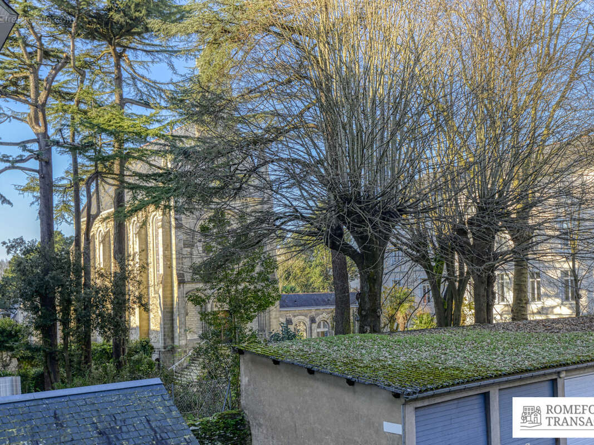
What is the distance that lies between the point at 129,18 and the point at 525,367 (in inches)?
789

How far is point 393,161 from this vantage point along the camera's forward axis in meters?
13.6

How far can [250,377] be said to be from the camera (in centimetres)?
1222

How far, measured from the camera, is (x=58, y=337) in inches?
914

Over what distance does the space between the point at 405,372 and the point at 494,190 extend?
815 centimetres

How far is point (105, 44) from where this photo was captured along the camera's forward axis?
24.8 m

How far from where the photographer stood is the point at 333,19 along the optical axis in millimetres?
14191

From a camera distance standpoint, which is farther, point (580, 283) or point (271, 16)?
point (580, 283)

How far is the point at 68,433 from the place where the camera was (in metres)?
6.99

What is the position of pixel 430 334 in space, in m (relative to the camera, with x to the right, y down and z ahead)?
(3.65, 3.08, 14.78)

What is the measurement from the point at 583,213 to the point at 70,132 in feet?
64.6

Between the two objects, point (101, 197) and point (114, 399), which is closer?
point (114, 399)

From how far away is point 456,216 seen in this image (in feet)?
45.9

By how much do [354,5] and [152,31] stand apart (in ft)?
40.8

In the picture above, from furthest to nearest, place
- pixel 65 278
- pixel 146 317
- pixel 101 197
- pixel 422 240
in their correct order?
pixel 101 197, pixel 146 317, pixel 65 278, pixel 422 240

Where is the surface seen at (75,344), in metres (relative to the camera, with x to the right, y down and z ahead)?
(-8.04, 4.44, 19.94)

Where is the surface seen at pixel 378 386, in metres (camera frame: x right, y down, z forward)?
(1.27, 2.54, 8.39)

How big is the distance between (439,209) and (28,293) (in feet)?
45.4

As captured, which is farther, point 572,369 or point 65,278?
point 65,278

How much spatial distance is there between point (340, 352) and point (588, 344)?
5.78 metres

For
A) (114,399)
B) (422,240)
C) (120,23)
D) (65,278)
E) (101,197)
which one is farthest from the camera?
(101,197)

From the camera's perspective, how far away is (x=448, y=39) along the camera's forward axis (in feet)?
52.6

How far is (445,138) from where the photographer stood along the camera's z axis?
16990mm
